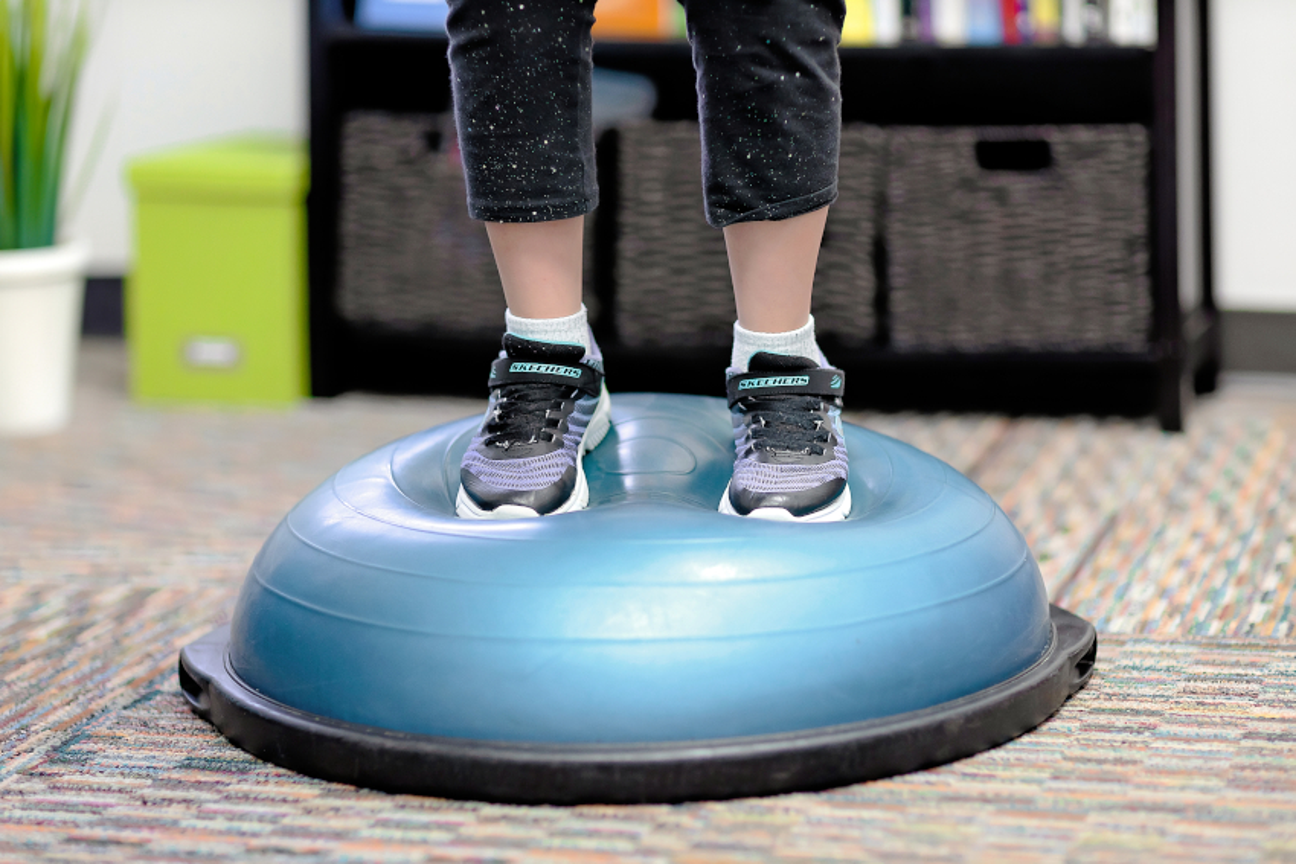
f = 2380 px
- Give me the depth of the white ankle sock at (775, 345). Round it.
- Roughly 1.8 meters.
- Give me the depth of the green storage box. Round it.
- Roughly 2.9 meters.
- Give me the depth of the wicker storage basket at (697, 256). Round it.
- Roughly 2.8 meters.
